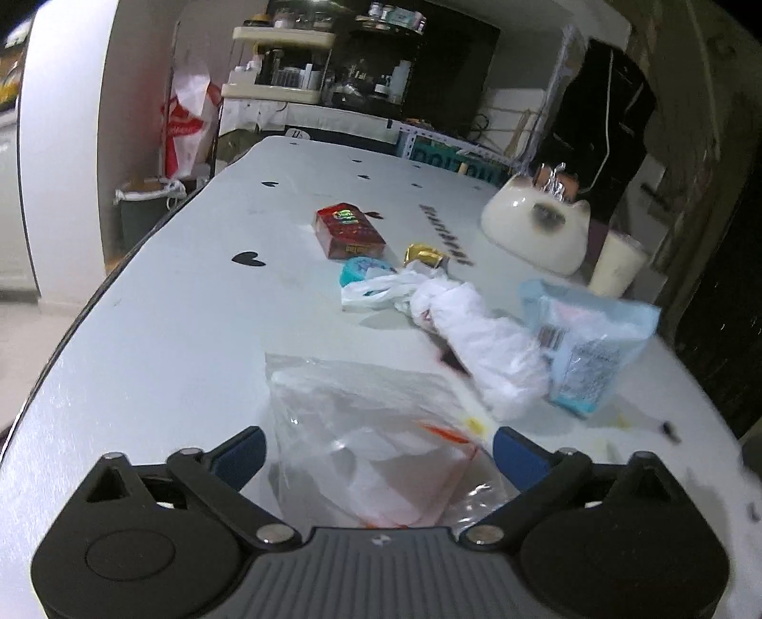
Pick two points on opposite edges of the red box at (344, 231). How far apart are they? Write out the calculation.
Actual span ≈ 6.3 cm
Edges: (314, 233), (376, 230)
Span in the image = sqrt((376 - 314)^2 + (233 - 230)^2) = 62 px
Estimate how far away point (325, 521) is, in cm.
13.6
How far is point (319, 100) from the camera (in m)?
0.91
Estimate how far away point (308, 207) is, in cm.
42.4
